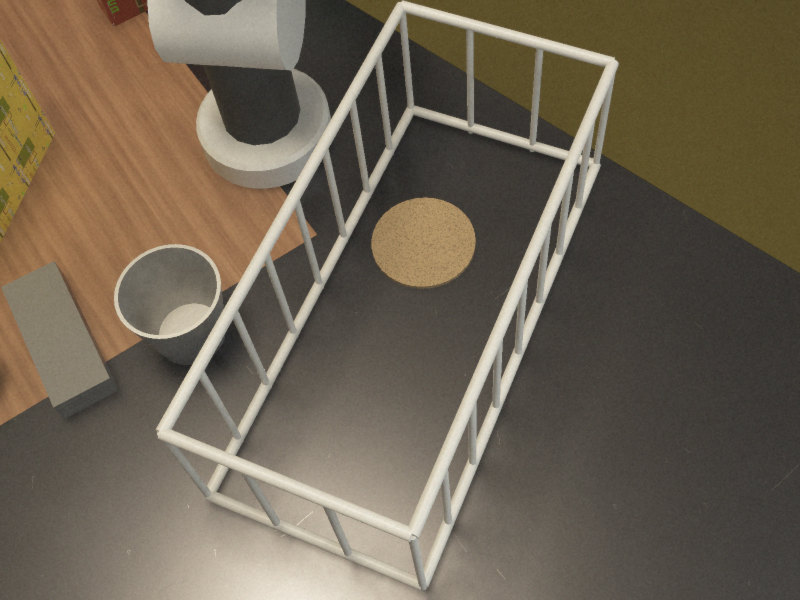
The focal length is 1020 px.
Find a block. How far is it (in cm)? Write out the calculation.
Position in the image: (59, 340)
Endpoints: (30, 353), (88, 326)
Apparent size = sqrt((88 - 30)^2 + (353 - 326)^2) = 64 px
Real size: about 5.2 cm
Depth = focal length * real size / apparent size = 1020 * 5.2 / 64 = 82.9 cm
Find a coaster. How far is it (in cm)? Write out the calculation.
Position in the image: (423, 243)
Endpoints: (372, 243), (475, 243)
Apparent size = 475 - 372 = 103 px
Real size: about 9.0 cm
Depth = focal length * real size / apparent size = 1020 * 9.0 / 103 = 89.1 cm
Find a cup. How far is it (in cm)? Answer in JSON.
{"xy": [171, 300], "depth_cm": 86.2}
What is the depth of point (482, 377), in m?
0.67
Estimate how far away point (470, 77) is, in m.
0.88
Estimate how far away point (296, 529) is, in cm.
76.6
